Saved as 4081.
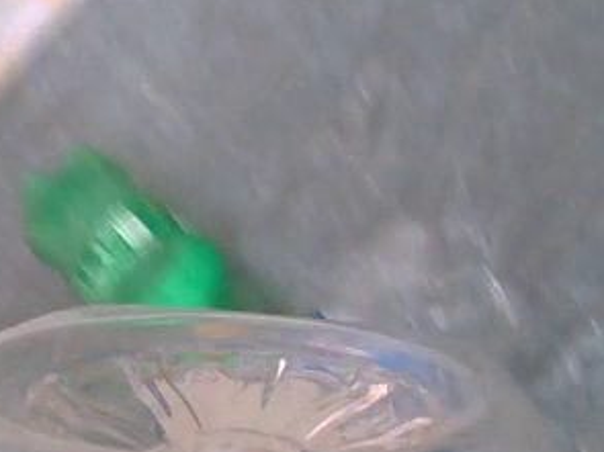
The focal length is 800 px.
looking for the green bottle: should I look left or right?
left
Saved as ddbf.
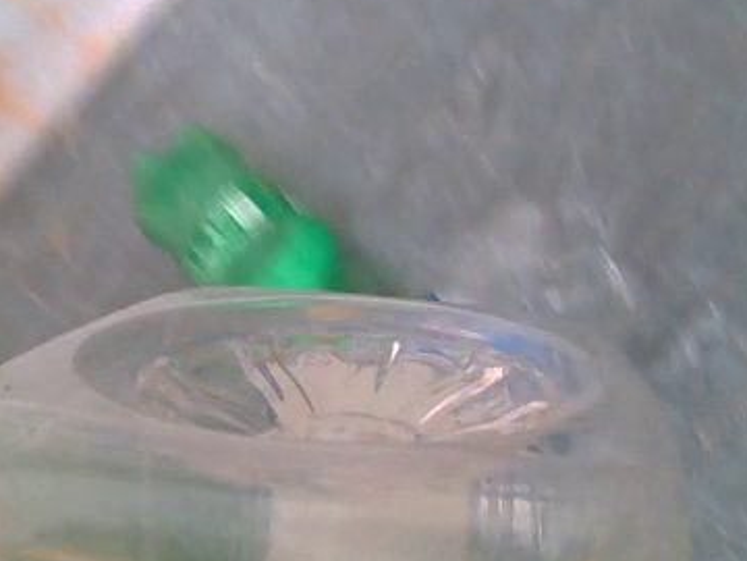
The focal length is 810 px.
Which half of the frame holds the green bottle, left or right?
left
